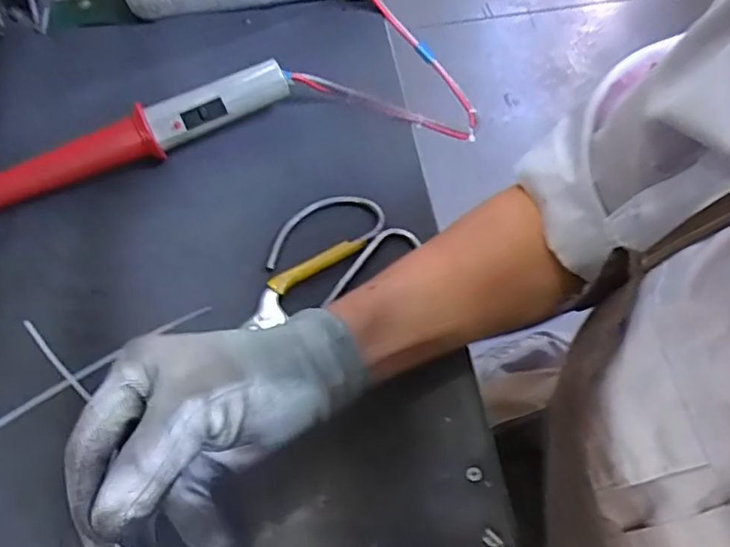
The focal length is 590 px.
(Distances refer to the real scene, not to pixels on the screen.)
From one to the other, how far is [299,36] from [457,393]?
36.5cm

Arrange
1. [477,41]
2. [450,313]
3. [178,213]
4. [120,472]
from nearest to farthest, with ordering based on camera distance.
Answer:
[120,472], [450,313], [178,213], [477,41]

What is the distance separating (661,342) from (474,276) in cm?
14.5

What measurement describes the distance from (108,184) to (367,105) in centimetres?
21.0

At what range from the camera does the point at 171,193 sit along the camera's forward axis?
17.43 inches

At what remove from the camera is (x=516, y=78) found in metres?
1.582

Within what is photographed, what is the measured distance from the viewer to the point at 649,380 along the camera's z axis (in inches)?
7.50

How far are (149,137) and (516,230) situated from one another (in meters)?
0.268

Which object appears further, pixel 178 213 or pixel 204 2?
pixel 204 2

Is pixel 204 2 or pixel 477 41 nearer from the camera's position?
pixel 204 2

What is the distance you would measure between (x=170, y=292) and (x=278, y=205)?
0.102m

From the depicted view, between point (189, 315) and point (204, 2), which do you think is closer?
point (189, 315)

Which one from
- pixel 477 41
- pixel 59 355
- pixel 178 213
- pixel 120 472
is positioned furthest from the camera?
pixel 477 41

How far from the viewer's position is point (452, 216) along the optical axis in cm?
140.7

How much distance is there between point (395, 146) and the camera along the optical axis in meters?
0.456

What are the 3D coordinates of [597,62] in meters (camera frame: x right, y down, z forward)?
(0.642, -0.583, 1.653)

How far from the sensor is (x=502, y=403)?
16.36 inches

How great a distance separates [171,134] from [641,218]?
32.8cm

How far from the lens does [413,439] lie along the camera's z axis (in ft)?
1.156

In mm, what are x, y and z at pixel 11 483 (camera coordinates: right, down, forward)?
(-205, 122, 340)

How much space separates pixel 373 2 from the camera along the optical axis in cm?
55.6

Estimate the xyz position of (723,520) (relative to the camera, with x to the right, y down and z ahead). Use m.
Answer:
(0.111, 0.077, 0.186)

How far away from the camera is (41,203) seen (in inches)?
17.30
